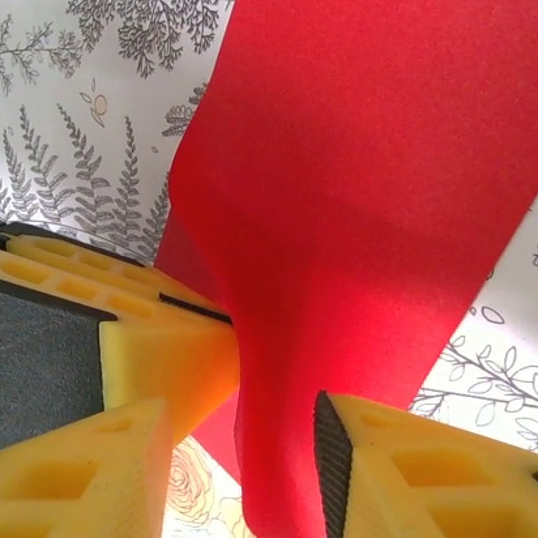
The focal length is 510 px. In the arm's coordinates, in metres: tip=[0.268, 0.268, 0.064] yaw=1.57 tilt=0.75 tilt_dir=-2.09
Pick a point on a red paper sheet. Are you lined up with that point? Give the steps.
Red paper sheet: at (414, 60)
Spot straight below the gripper: (370, 343)
Gap right in the image ≈ 0.012 m
Gap up in the image ≈ 0.070 m
Image right, in the arm's axes = (cos(yaw), sin(yaw)) = (cos(1.57), sin(1.57)) = (0.001, 1.000)
Image up, in the arm's axes = (-sin(yaw), cos(yaw)) = (-1.000, 0.001)
Move = gap right × image right + gap up × image up = 0.012 × (0.001, 1.000) + 0.070 × (-1.000, 0.001) = (-0.070, 0.012) m
New position = tip + move = (0.268, 0.268) + (-0.070, 0.012) = (0.198, 0.280) m
Distance to move = √((-0.070)² + 0.012²) = 0.071 m
Lined up (within 0.02 m)? 0.071 ≥ 0.02, so no
